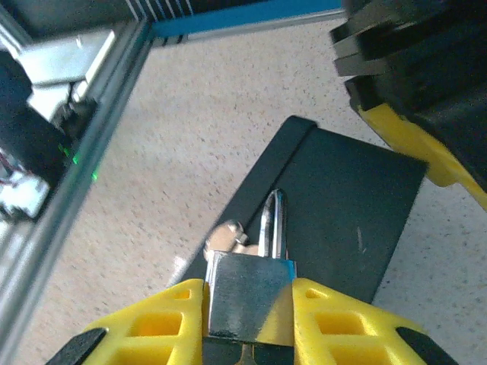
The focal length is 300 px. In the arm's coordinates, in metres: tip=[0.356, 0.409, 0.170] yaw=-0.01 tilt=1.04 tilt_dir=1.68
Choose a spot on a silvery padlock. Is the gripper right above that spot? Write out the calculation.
Silvery padlock: pixel (248, 299)
Going straight down, the gripper lands at: (249, 296)
Error right in the picture ≈ 0.002 m
Error up in the picture ≈ -0.004 m
Picture right, in the arm's axes = (cos(yaw), sin(yaw)) = (cos(-0.01), sin(-0.01)) = (1.000, -0.010)
Picture up, in the arm's axes = (-sin(yaw), cos(yaw)) = (0.010, 1.000)
Move = error right · picture right + error up · picture up = 0.002 · (1.000, -0.010) + (-0.004) · (0.010, 1.000) = (0.002, -0.004) m
Target = tip + move = (0.356, 0.409) + (0.002, -0.004) = (0.358, 0.405) m
Length of the move = √(0.002² + (-0.004)²) = 0.004 m
Lined up (within 0.02 m)? 0.004 < 0.02, so yes
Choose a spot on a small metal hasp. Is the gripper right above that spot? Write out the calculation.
Small metal hasp: pixel (227, 236)
Going straight down, the gripper lands at: (249, 296)
Error right in the picture ≈ -0.013 m
Error up in the picture ≈ 0.028 m
Picture right, in the arm's axes = (cos(yaw), sin(yaw)) = (cos(-0.01), sin(-0.01)) = (1.000, -0.010)
Picture up, in the arm's axes = (-sin(yaw), cos(yaw)) = (0.010, 1.000)
Move = error right · picture right + error up · picture up = -0.013 · (1.000, -0.010) + 0.028 · (0.010, 1.000) = (-0.013, 0.028) m
Target = tip + move = (0.356, 0.409) + (-0.013, 0.028) = (0.343, 0.437) m
Length of the move = √((-0.013)² + 0.028²) = 0.031 m
Lined up (within 0.02 m)? 0.031 ≥ 0.02, so no
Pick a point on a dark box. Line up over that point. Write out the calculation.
Dark box: pixel (342, 198)
Going straight down, the gripper lands at: (249, 296)
Error right in the picture ≈ 0.037 m
Error up in the picture ≈ 0.043 m
Picture right, in the arm's axes = (cos(yaw), sin(yaw)) = (cos(-0.01), sin(-0.01)) = (1.000, -0.010)
Picture up, in the arm's axes = (-sin(yaw), cos(yaw)) = (0.010, 1.000)
Move = error right · picture right + error up · picture up = 0.037 · (1.000, -0.010) + 0.043 · (0.010, 1.000) = (0.037, 0.043) m
Target = tip + move = (0.356, 0.409) + (0.037, 0.043) = (0.393, 0.452) m
Length of the move = √(0.037² + 0.043²) = 0.057 m
Lined up before the move (within 0.02 m)? 0.057 ≥ 0.02, so no
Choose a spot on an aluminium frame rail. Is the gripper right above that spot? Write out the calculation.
Aluminium frame rail: pixel (83, 144)
Going straight down, the gripper lands at: (249, 296)
Error right in the picture ≈ -0.262 m
Error up in the picture ≈ 0.243 m
Picture right, in the arm's axes = (cos(yaw), sin(yaw)) = (cos(-0.01), sin(-0.01)) = (1.000, -0.010)
Picture up, in the arm's axes = (-sin(yaw), cos(yaw)) = (0.010, 1.000)
Move = error right · picture right + error up · picture up = -0.262 · (1.000, -0.010) + 0.243 · (0.010, 1.000) = (-0.260, 0.246) m
Target = tip + move = (0.356, 0.409) + (-0.260, 0.246) = (0.096, 0.655) m
Length of the move = √((-0.260)² + 0.246²) = 0.358 m
Lined up (within 0.02 m)? 0.358 ≥ 0.02, so no
